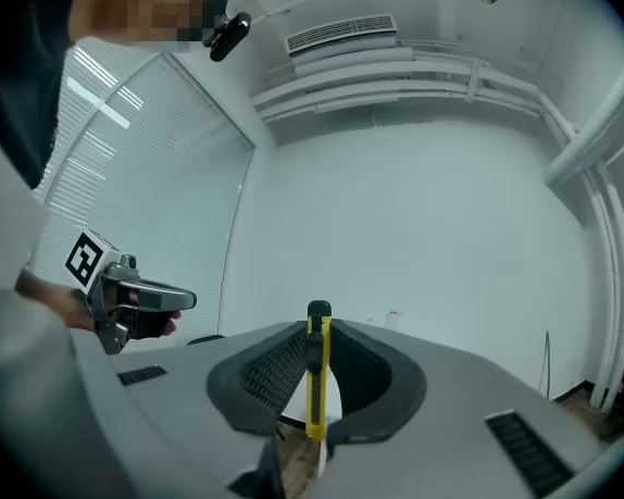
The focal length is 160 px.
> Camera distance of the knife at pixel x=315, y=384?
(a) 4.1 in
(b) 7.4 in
(a)
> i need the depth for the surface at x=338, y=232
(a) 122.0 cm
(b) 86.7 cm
(a)
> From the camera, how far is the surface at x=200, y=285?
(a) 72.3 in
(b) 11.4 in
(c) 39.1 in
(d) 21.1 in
(c)
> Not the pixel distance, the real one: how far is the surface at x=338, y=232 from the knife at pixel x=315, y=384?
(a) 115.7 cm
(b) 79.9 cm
(a)
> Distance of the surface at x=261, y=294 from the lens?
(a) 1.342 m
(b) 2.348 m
(a)
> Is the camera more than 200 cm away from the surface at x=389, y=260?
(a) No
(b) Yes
(a)
